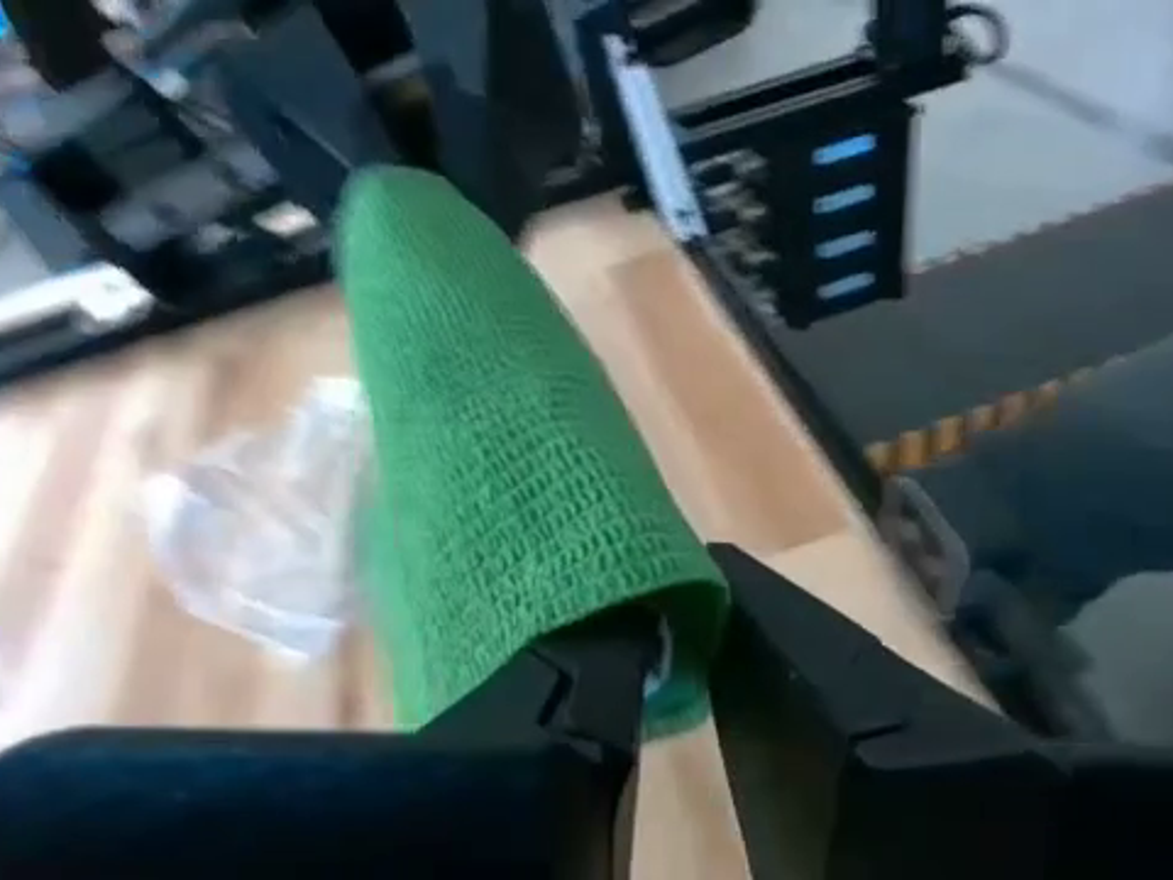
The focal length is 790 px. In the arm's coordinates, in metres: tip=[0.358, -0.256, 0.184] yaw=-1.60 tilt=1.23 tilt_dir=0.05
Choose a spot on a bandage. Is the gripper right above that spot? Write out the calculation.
Bandage: at (492, 465)
Going straight down, the gripper lands at: (667, 584)
Gap right in the picture ~ -0.017 m
Gap up in the picture ~ 0.003 m
Picture right, in the arm's axes = (cos(yaw), sin(yaw)) = (cos(-1.60), sin(-1.60)) = (-0.029, -1.000)
Picture up, in the arm's axes = (-sin(yaw), cos(yaw)) = (1.000, -0.029)
Move = gap right * picture right + gap up * picture up = -0.017 * (-0.029, -1.000) + 0.003 * (1.000, -0.029) = (0.003, 0.017) m
New position = tip + move = (0.358, -0.256) + (0.003, 0.017) = (0.361, -0.239) m
Distance to move = sqrt(0.003**2 + 0.017**2) = 0.017 m
Lined up (within 0.02 m)? 0.017 < 0.02, so yes
